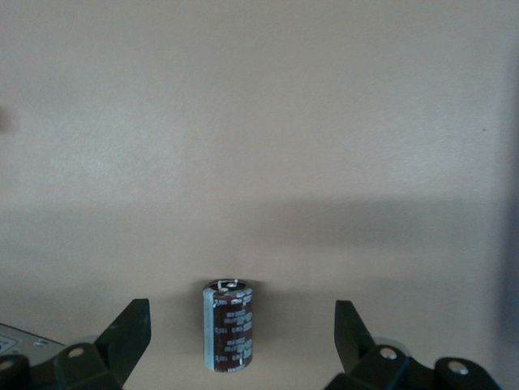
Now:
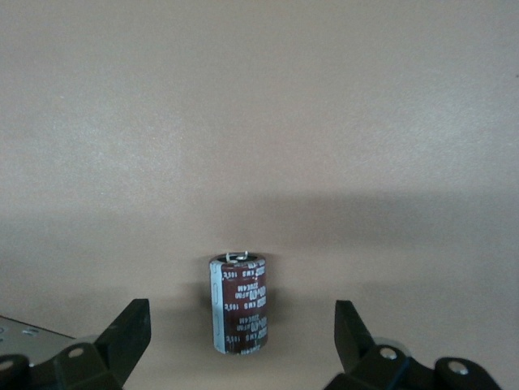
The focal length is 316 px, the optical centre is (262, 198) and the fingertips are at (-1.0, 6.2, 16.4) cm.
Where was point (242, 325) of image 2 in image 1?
[230, 346]
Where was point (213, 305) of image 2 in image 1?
[205, 328]
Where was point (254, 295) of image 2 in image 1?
[241, 320]
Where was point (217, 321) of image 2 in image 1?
[208, 342]
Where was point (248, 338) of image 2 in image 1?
[234, 358]
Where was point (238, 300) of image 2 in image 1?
[226, 324]
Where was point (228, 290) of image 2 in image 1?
[218, 316]
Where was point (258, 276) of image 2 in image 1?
[245, 304]
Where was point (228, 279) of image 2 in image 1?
[218, 306]
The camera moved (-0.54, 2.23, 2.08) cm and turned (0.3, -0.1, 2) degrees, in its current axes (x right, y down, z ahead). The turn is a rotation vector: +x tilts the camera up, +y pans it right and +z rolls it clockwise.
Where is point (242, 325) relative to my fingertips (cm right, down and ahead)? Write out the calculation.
In image 1: (230, 346)
Lens distortion: small
With the camera's turn undone = (230, 346) rotated by (-0.3, 0.1, -2) degrees = (236, 349)
Shift in y = 349 − 325 = 24 px
Pixels from centre = 349 − 198 = 151 px
Depth = (focal length × move down − pixels from centre × move ahead) / shift = (316 × 2.23 − 151 × 2.08) / 24 = (704.68 − 314.08) / 24 = 390.6 / 24 = 16.3 cm
Right of the camera = (x − centre x) × depth / focal length = (242 − 262) × 16.3 / 316 = -1.0 cm
Down from the camera = (y − centre y) × depth / focal length = (325 − 198) × 16.3 / 316 = 6.6 cm
Offset = (right, down, depth) − fingertips = (-1.0, 6.6, 16.3) − (-1.0, 6.2, 16.4) = (0.0, 0.4, -0.1) cm
Between the fingers? yes
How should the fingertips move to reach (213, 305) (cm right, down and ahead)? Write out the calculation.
In image 1: (205, 328)
Lens distortion: small
With the camera's turn undone = (205, 328) rotated by (-0.3, 0.1, -2) degrees = (210, 332)
Shift in y = 332 − 305 = 27 px
Pixels from centre = 332 − 198 = 134 px
Depth = (focal length × move down − pixels from centre × move ahead) / shift = (316 × 2.23 − 134 × 2.08) / 27 = (704.68 − 278.72) / 27 = 425.96 / 27 = 15.8 cm
Right of the camera = (x − centre x) × depth / focal length = (213 − 262) × 15.8 / 316 = -2.5 cm
Down from the camera = (y − centre y) × depth / focal length = (305 − 198) × 15.8 / 316 = 5.4 cm
Offset = (right, down, depth) − fingertips = (-2.5, 5.4, 15.8) − (-1.0, 6.2, 16.4) = (-1.5, -0.8, -0.6) cm
Between the fingers? yes
